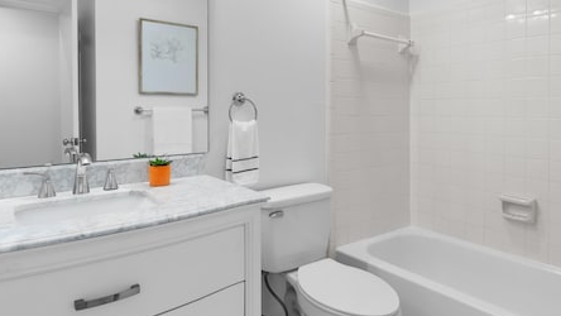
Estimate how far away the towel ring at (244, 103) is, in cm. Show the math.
Edges: (241, 92), (241, 120)
True span ≈ 13.7 cm
Apparent span = 120 - 92 = 28 px
Focal length ≈ 380 px
Distance = focal length · true span / apparent span = 380 · 13.7 / 28 = 185.9 cm
